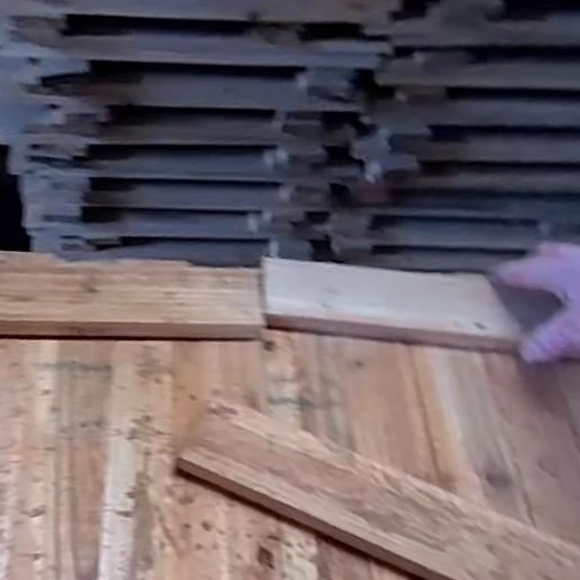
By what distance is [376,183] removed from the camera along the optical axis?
1041mm

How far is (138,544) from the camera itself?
400mm

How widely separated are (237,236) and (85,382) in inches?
25.04

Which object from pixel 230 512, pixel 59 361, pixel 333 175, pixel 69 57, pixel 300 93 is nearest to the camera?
pixel 230 512

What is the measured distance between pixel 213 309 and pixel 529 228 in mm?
784

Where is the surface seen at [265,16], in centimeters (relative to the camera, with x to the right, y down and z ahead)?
(-3.6, -30.5, 80.2)

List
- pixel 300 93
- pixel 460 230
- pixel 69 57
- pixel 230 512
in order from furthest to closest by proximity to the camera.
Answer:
pixel 460 230 > pixel 300 93 > pixel 69 57 > pixel 230 512

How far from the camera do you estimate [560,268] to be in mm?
541

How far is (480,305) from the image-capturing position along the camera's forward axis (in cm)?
58.5

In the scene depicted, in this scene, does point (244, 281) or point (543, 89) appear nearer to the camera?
point (244, 281)

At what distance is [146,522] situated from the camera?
0.411 metres

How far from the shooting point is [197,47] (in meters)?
0.834

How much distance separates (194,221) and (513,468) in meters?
0.693

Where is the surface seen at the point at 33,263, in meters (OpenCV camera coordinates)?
(-0.227, -0.024, 0.546)

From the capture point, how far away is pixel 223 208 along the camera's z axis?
1047 mm

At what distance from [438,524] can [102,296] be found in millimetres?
306

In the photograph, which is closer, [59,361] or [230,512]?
[230,512]

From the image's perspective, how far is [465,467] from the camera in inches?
19.38

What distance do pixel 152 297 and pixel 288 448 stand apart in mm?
169

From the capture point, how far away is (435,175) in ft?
3.439

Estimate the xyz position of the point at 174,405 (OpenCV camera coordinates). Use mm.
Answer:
(-90, 89, 478)

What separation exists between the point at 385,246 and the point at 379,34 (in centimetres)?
35.4

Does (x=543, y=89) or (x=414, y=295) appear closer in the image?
(x=414, y=295)
